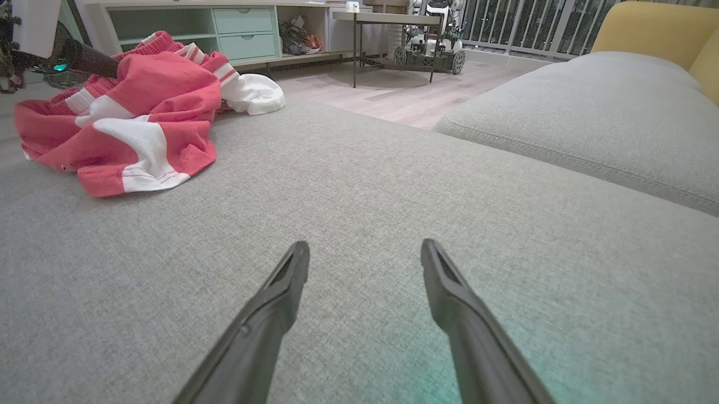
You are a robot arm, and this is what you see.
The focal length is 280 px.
Prompt: Say which is nearer to the lens: the small table @ (388, 19) or the garment @ (140, 95).
Response: The garment

Prompt: Say which is nearer to the lens: the spot at pixel (123, 279) or the spot at pixel (455, 168).
Response: The spot at pixel (123, 279)

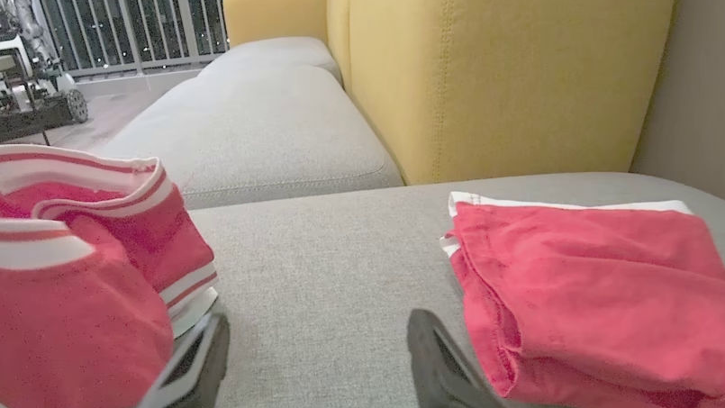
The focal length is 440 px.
Prompt: Say which is nearer to the lens: the spot at pixel (278, 120) or the spot at pixel (13, 40).
Response: The spot at pixel (278, 120)

Prompt: Say which is nearer to the lens: the spot at pixel (103, 113) or the yellow backrest @ (499, 44).
Response: The yellow backrest @ (499, 44)

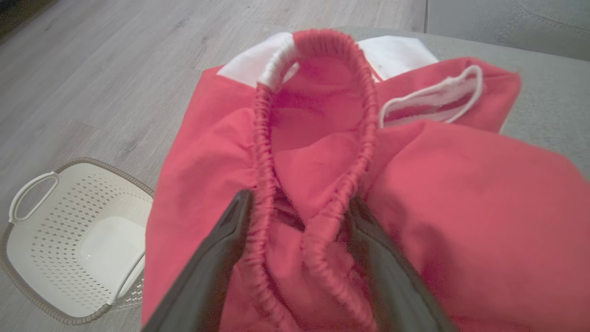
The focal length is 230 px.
Prompt: Say which is nearer to the lens: the cream perforated basket @ (69, 240) or the wooden floor @ (115, 69).
Response: The cream perforated basket

Prompt: Say which is nearer to the lens: the spot at pixel (142, 161) or the spot at pixel (107, 104).
Response: The spot at pixel (142, 161)

